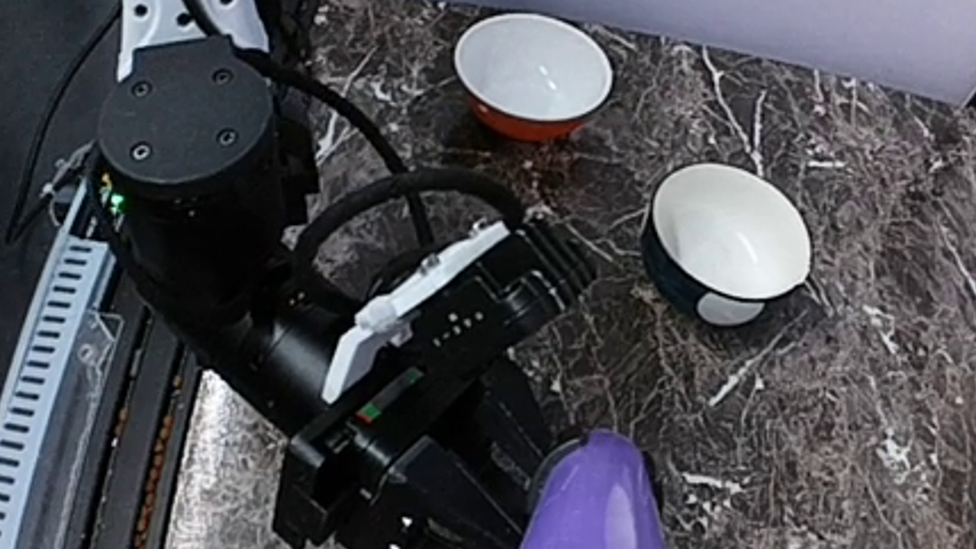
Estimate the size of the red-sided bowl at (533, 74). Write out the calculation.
Actual span: about 11.2 cm
Edges: (458, 78), (613, 78)
Span in pixels = 613 - 458 = 155 px
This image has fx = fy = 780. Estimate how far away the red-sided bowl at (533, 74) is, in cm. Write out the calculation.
Distance from the camera = focal length * actual span / span in pixels = 780 * 11.2 / 155 = 56.4 cm
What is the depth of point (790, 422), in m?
0.491
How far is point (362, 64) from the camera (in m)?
0.595
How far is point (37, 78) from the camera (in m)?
0.525
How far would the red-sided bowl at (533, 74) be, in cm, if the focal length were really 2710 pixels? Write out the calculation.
Distance from the camera = focal length * actual span / span in pixels = 2710 * 11.2 / 155 = 195.8 cm
